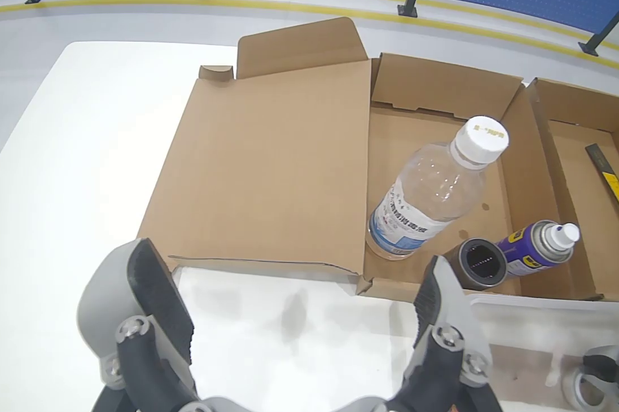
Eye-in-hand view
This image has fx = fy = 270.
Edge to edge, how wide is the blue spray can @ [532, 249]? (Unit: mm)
approximately 44 mm

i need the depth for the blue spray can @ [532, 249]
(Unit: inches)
approximately 9.5 in

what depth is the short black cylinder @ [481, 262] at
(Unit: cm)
approximately 27.1 cm

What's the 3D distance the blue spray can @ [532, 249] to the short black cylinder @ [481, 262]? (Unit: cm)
approximately 4.5 cm

